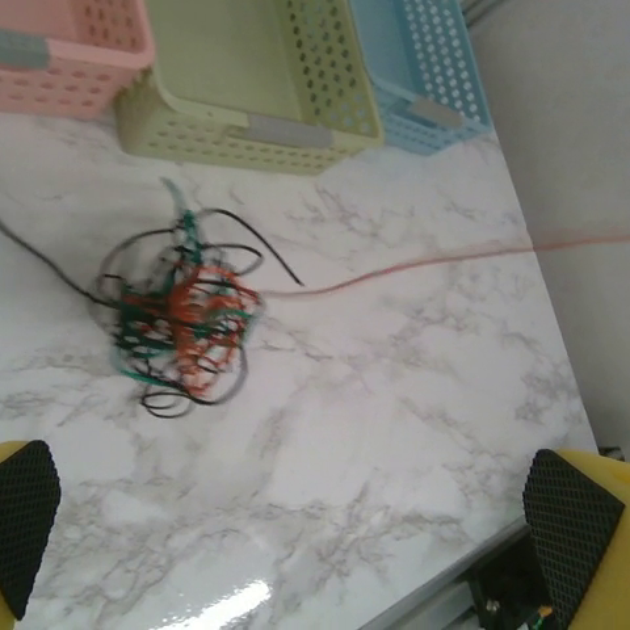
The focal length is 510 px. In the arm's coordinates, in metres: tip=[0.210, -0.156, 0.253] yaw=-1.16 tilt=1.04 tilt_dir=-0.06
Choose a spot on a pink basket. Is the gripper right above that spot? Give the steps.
Pink basket: pixel (97, 29)
Going straight down, the gripper lands at: (21, 494)
Offset right in the picture ≈ -0.016 m (measured in the arm's xy plane; from this camera angle, the point appears right of the landing spot)
Offset up in the picture ≈ 0.301 m
Picture right, in the arm's axes = (cos(yaw), sin(yaw)) = (cos(-1.16), sin(-1.16)) = (0.399, -0.917)
Picture up, in the arm's axes = (-sin(yaw), cos(yaw)) = (0.917, 0.399)
Move = offset right · picture right + offset up · picture up = -0.016 · (0.399, -0.917) + 0.301 · (0.917, 0.399) = (0.270, 0.135) m
Goal = tip + move = (0.210, -0.156) + (0.270, 0.135) = (0.480, -0.021) m
Distance to move = √(0.270² + 0.135²) = 0.302 m
Lined up (within 0.02 m)? 0.302 ≥ 0.02, so no
